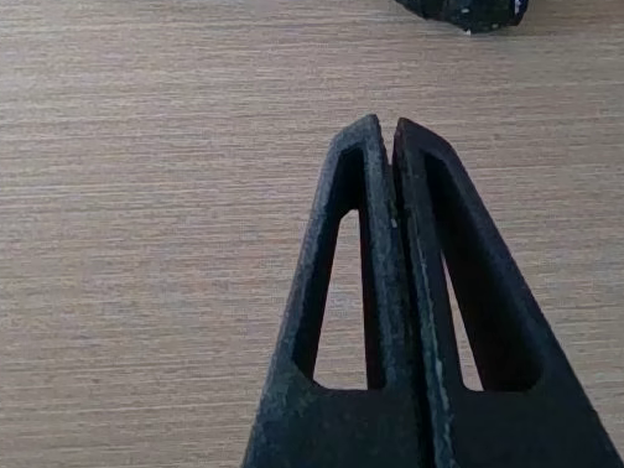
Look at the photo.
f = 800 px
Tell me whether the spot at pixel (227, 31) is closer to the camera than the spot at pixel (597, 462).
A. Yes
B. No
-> B
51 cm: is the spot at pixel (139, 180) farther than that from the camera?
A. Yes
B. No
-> B
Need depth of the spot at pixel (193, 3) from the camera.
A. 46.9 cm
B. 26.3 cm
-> B
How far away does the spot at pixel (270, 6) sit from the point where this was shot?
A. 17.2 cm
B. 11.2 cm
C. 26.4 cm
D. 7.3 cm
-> C
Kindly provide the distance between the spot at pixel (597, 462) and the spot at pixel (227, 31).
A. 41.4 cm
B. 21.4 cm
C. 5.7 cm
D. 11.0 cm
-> B
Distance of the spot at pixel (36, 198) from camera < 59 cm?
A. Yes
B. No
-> A
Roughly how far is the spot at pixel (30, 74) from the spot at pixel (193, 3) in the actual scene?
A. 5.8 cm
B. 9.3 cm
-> A
